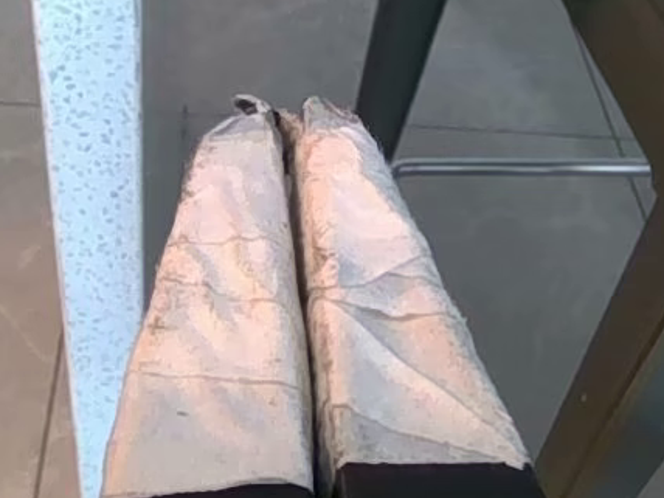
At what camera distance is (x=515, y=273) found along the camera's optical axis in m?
1.047

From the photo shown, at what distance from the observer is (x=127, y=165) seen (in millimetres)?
383

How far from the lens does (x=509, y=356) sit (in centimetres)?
98.0

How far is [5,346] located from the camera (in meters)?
0.890

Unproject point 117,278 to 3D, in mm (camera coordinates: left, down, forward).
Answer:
(95, 13, 436)

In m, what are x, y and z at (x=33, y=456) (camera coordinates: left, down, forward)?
(0.250, 0.174, 0.824)

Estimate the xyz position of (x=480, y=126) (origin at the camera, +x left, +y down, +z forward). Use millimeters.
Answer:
(-167, -143, 1195)

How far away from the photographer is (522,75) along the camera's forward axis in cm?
126.6

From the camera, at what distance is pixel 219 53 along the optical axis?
1.222 m

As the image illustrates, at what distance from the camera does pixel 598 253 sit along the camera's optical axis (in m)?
1.077

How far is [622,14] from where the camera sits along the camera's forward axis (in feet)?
1.269

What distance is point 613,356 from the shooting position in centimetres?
43.3
